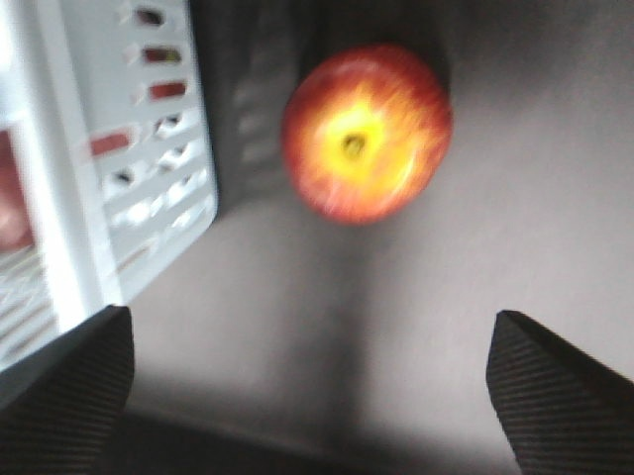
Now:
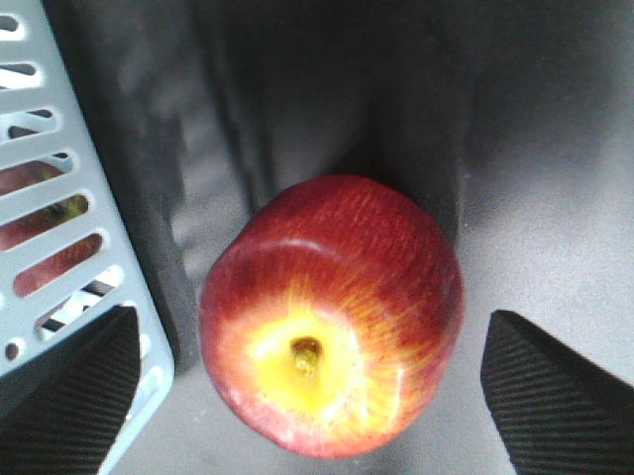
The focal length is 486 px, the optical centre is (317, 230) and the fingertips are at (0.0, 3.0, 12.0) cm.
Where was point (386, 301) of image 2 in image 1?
[416, 99]
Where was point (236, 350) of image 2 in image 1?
[314, 130]
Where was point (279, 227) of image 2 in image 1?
[350, 56]
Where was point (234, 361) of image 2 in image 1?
[311, 138]
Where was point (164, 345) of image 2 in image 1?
[215, 185]
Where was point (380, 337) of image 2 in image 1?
[410, 120]
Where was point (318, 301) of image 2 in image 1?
[375, 97]
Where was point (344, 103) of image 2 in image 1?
[384, 1]
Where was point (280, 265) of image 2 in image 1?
[352, 75]
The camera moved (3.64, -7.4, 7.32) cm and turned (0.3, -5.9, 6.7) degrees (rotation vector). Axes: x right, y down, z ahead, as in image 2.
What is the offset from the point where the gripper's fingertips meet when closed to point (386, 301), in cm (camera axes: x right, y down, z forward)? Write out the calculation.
Match in image 1: (416, 99)
Lens distortion: small
Corrected for the turn = (416, 99) rotated by (-0.3, 5.9, -6.7) degrees = (453, 85)
Disparity in y = 85 - 301 = -216 px
Pixels from centre = 85 - 230 = -145 px
Depth = (focal length · move down - pixels from centre · move ahead) / disparity = (486 · (-7.4) - (-145) · 7.32) / (-216) = (-3596.4 - (-1061.4)) / (-216) = -2535 / (-216) = 11.7 cm
Right of the camera = (x - centre x) · depth / focal length = (386 - 317) · 11.7 / 486 = 1.7 cm
Down from the camera = (y - centre y) · depth / focal length = (301 - 230) · 11.7 / 486 = 1.7 cm
Offset = (right, down, depth) - fingertips = (1.7, 1.7, 11.7) - (0.0, 3.0, 12.0) = (1.7, -1.3, -0.3) cm
If I closed now, would that point be between the fingertips? maybe
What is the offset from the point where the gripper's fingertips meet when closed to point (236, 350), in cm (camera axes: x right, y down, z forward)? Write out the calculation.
Match in image 1: (314, 130)
Lens distortion: small
Corrected for the turn = (314, 130) rotated by (-0.3, 5.9, -6.7) degrees = (352, 130)
Disparity in y = 130 - 350 = -220 px
Pixels from centre = 130 - 230 = -100 px
Depth = (focal length · move down - pixels from centre · move ahead) / disparity = (486 · (-7.4) - (-100) · 7.32) / (-220) = (-3596.4 - (-732)) / (-220) = -2864.4 / (-220) = 13.0 cm
Right of the camera = (x - centre x) · depth / focal length = (236 - 317) · 13.0 / 486 = -2.2 cm
Down from the camera = (y - centre y) · depth / focal length = (350 - 230) · 13.0 / 486 = 3.2 cm
Offset = (right, down, depth) - fingertips = (-2.2, 3.2, 13.0) - (0.0, 3.0, 12.0) = (-2.2, 0.2, 1.0) cm
If I closed now, would that point be between the fingertips? maybe
